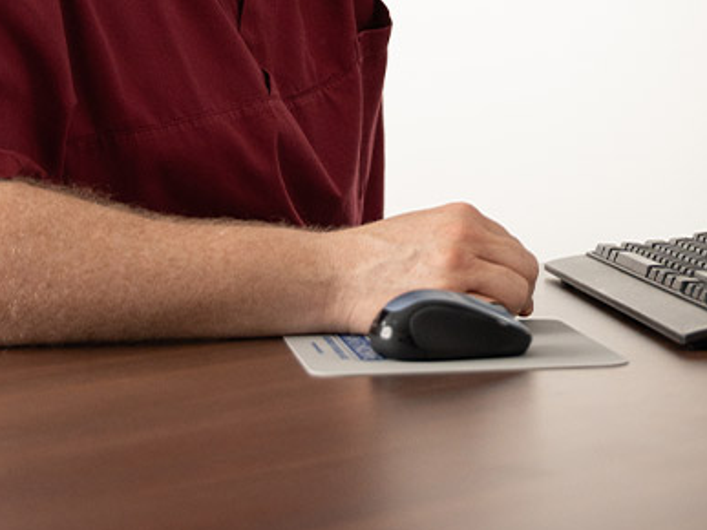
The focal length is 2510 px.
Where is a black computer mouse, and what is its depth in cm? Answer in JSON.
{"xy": [446, 328], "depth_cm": 147.5}
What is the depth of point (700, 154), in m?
2.343
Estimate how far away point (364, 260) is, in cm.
156.4
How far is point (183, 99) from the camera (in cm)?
176.9
